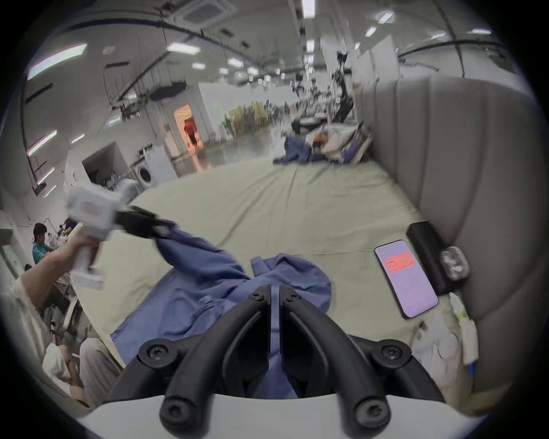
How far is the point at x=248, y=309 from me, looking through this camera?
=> 7.8 centimetres.
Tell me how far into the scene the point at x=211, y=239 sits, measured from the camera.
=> 44.1 centimetres.
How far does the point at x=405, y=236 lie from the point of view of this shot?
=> 28.2 centimetres.
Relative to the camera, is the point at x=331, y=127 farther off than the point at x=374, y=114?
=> Yep.
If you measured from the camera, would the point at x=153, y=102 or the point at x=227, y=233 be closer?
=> The point at x=227, y=233.
